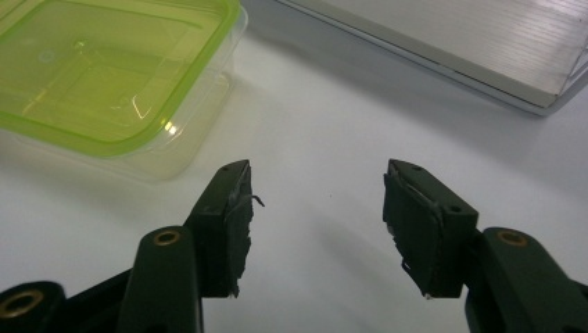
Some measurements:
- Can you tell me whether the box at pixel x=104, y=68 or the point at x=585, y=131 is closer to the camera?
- The point at x=585, y=131, by the look of it.
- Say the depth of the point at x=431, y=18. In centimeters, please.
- Roughly 18.8 centimeters.
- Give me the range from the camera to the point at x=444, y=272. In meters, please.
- Around 0.071 meters.
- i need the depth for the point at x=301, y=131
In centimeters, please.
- Around 17.3 centimeters.
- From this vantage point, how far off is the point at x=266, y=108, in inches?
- The depth is 7.2 inches.
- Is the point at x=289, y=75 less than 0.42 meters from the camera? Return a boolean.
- true
